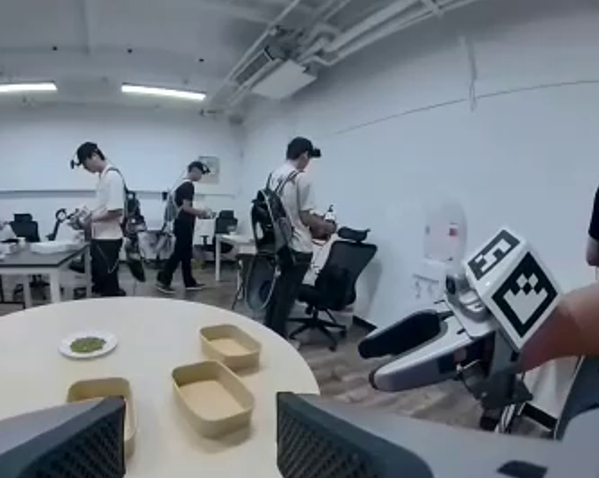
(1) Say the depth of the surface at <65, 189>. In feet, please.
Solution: 11.1
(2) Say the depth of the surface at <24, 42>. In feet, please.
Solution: 6.4
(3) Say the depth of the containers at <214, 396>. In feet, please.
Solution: 1.5
